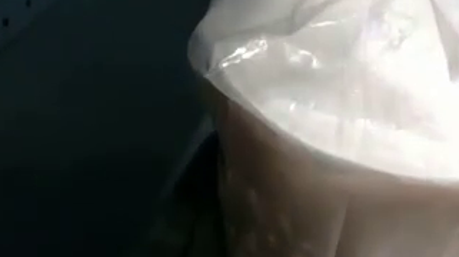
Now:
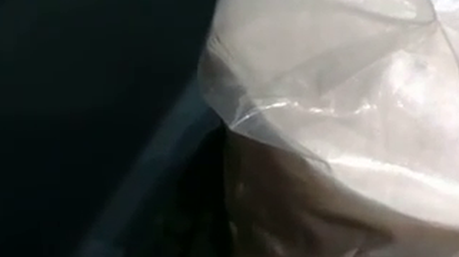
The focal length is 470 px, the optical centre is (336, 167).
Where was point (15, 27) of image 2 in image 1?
[26, 74]
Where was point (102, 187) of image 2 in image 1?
[124, 235]
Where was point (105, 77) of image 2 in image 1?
[119, 121]
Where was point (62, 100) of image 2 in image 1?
[78, 147]
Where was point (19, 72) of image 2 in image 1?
[33, 120]
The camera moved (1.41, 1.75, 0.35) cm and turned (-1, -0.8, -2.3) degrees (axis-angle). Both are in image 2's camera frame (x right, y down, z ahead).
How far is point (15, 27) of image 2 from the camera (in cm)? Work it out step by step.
Same point in image 1: (26, 74)
Lens distortion: too large to triangulate
Estimated depth ≈ 31.1 cm
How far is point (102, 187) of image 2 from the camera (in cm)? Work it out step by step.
Same point in image 1: (124, 235)
Lens distortion: small
With the camera's turn undone = (124, 235) rotated by (1, 0.8, 2.3) degrees = (130, 218)
Parallax in y = 218 − 187 = 31 px
Pixels from centre = 218 − 167 = 51 px
Depth = (focal length × move down − pixels from centre × move ahead) ÷ parallax = (470 × 1.75 − 51 × 0.35) ÷ 31 = (822.5 − 17.85) ÷ 31 = 804.65 ÷ 31 = 26.0 cm
